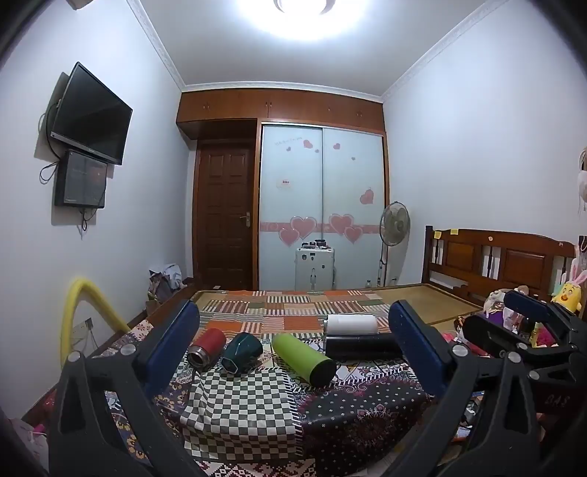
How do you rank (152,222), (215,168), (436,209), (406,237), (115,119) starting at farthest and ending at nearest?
(215,168) > (406,237) > (152,222) > (436,209) > (115,119)

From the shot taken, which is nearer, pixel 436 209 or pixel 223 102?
pixel 436 209

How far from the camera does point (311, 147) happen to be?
2421 millimetres

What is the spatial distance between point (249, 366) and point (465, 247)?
1.600m

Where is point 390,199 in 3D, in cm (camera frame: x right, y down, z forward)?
(115.4, -45.8, 250.8)

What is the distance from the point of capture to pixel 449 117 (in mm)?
1319

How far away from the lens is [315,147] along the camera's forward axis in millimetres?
2425

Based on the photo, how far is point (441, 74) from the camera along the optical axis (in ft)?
4.109

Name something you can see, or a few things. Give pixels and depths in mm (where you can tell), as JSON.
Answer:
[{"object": "red cup", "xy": [206, 347], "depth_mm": 431}, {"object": "fan", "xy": [394, 224], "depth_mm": 2005}, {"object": "yellow foam tube", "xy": [68, 312]}, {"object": "dark green faceted cup", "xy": [242, 352], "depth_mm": 419}, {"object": "black tumbler", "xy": [361, 347], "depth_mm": 456}, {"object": "wooden headboard", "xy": [497, 257]}]

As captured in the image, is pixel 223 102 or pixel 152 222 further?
pixel 223 102

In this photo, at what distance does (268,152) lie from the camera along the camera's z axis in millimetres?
2384

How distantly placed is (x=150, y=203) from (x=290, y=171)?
1507mm

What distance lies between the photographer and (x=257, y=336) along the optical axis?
951 millimetres

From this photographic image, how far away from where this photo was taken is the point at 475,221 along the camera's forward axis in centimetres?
121.4

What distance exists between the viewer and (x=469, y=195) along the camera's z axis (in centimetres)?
126.1

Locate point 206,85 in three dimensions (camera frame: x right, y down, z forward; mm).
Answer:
(-1054, -1839, 2146)

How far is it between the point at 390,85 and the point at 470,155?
1476 millimetres

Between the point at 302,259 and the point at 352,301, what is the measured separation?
0.795m
